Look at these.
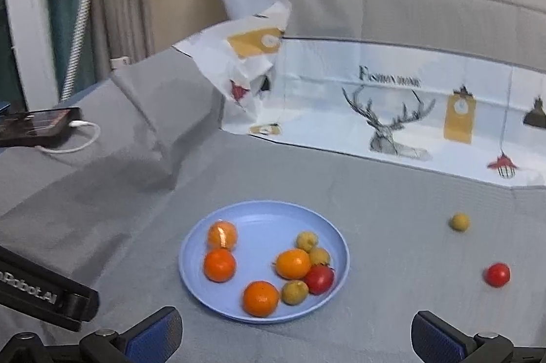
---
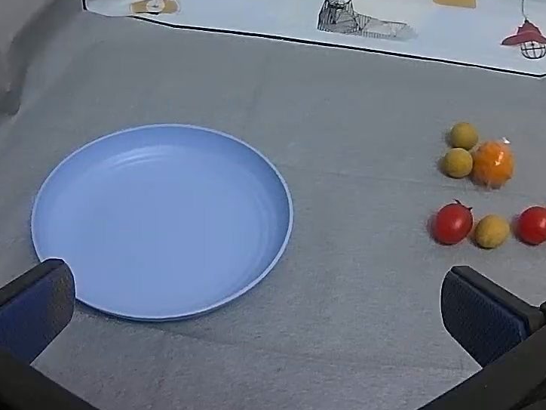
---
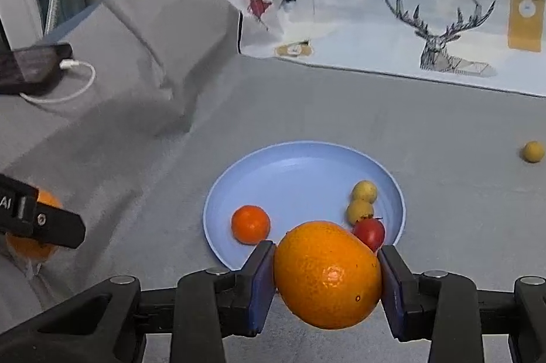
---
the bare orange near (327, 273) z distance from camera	4.5 inches
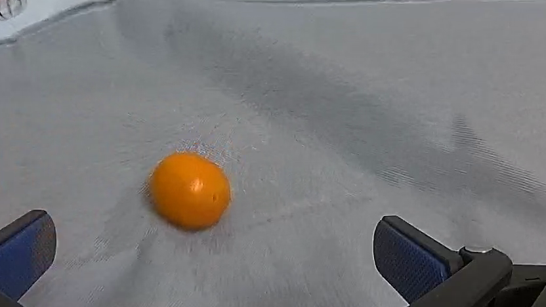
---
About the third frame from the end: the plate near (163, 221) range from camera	16.9 inches
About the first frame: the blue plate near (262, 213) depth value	19.3 inches
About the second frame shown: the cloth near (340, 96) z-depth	22.4 inches
